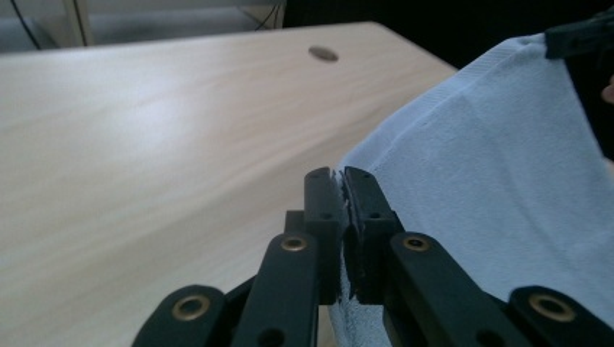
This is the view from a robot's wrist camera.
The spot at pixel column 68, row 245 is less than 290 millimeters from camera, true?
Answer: Yes
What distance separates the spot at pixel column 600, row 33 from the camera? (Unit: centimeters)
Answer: ~27.2 centimeters
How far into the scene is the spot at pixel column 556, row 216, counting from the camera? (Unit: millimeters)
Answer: ~271 millimeters
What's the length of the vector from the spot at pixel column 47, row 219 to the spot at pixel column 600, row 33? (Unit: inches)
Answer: ~17.9 inches
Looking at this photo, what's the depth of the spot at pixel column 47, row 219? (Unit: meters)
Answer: ~0.203 meters
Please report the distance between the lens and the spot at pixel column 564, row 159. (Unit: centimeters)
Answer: ~27.4 centimeters
